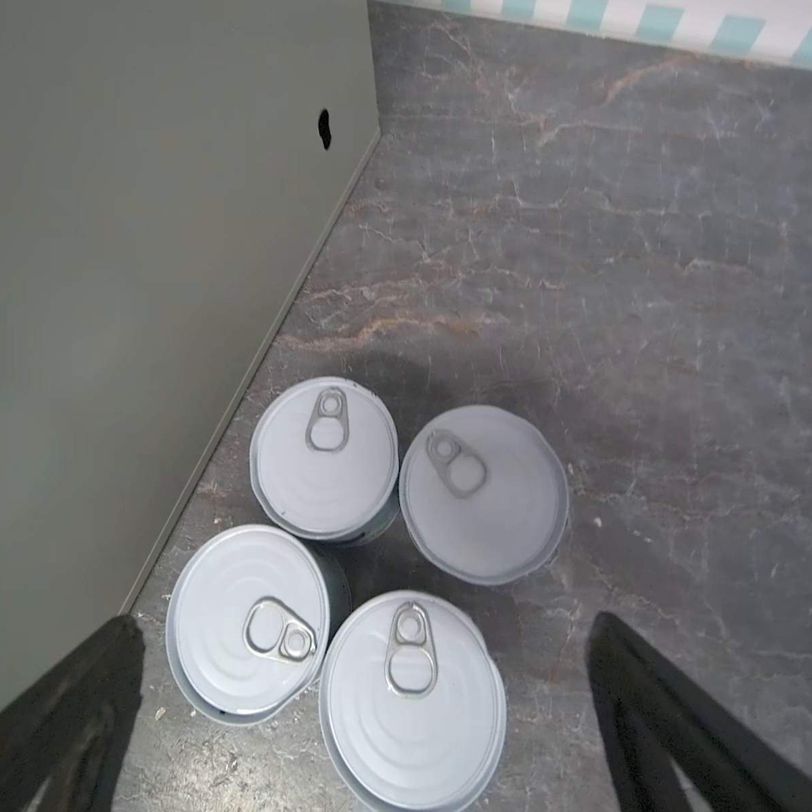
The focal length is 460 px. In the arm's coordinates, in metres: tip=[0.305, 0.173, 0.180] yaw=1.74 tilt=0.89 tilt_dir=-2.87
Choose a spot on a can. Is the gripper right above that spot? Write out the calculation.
Can: at (413, 689)
Going straight down, the gripper lands at: (391, 622)
Gap right in the image ≈ 0.007 m
Gap up in the image ≈ -0.024 m
Image right, in the arm's axes = (cos(yaw), sin(yaw)) = (cos(1.74), sin(1.74)) = (-0.168, 0.986)
Image up, in the arm's axes = (-sin(yaw), cos(yaw)) = (-0.986, -0.168)
Move = gap right · image right + gap up · image up = 0.007 · (-0.168, 0.986) + (-0.024) · (-0.986, -0.168) = (0.022, 0.011) m
Target = tip + move = (0.305, 0.173) + (0.022, 0.011) = (0.327, 0.184) m
Distance to move = √(0.022² + 0.011²) = 0.025 m
Lined up (within 0.02 m)? 0.025 ≥ 0.02, so no
